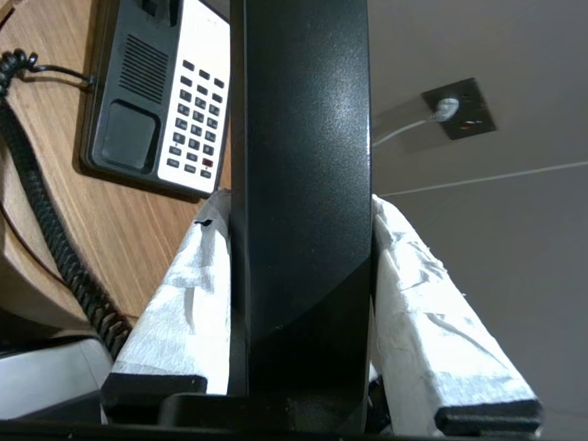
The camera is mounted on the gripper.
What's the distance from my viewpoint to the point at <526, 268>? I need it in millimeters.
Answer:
873 millimeters.
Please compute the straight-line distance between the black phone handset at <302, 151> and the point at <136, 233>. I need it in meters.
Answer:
0.305 meters.
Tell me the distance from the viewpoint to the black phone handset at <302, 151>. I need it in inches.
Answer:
4.5 inches.
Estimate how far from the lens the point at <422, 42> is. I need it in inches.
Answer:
27.0 inches.
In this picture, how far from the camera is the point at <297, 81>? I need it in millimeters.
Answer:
113 millimeters.
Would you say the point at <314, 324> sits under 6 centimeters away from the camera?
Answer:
No.
